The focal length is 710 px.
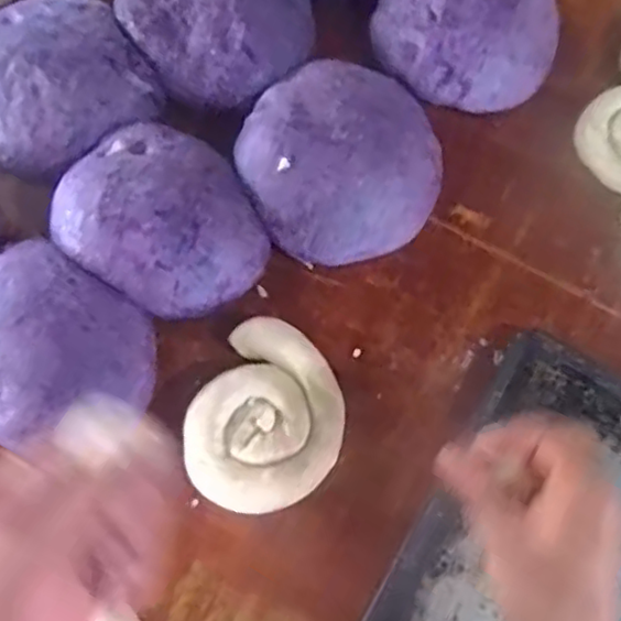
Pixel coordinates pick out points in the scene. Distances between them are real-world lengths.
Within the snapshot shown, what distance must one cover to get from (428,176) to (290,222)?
0.116 m

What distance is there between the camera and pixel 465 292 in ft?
1.841

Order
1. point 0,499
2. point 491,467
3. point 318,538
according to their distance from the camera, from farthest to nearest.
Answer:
point 318,538, point 491,467, point 0,499

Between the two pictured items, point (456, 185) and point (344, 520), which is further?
point (456, 185)

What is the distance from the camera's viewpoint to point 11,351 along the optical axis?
1.595ft

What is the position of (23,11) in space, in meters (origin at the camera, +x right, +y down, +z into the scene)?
(-0.228, -0.237, 0.596)

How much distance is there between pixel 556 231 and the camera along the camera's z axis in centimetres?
58.3

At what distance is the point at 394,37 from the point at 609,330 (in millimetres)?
298

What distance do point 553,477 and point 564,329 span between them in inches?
8.42

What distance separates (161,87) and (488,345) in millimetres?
334

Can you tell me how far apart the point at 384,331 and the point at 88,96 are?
29.3cm

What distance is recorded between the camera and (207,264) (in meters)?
0.517

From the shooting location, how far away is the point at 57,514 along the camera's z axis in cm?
27.2

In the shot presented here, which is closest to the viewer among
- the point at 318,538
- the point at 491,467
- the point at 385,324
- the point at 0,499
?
the point at 0,499

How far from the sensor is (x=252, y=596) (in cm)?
47.8

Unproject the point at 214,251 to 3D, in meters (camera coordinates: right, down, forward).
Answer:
(-0.069, -0.042, 0.518)

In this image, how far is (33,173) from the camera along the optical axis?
580 mm

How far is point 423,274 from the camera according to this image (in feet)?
1.876

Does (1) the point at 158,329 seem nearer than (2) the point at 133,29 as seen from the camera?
Yes

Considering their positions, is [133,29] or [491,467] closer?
[491,467]

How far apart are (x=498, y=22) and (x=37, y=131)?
37.2 centimetres

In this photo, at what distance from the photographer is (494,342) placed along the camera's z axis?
1.767 feet

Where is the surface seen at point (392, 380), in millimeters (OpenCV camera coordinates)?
(62, 53, 537)
